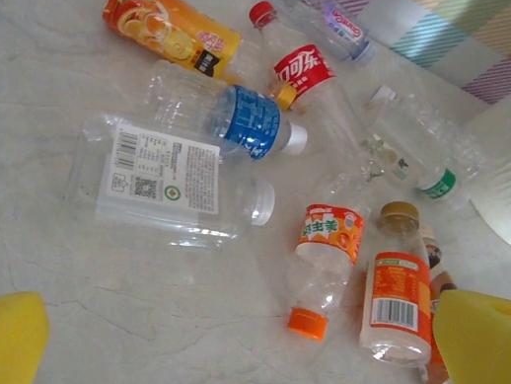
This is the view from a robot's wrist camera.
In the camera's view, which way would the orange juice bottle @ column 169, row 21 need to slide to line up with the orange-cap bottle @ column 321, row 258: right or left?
right
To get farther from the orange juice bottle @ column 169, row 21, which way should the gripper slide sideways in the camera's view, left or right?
right
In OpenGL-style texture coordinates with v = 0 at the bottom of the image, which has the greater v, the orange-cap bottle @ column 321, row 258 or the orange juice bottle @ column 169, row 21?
the orange juice bottle
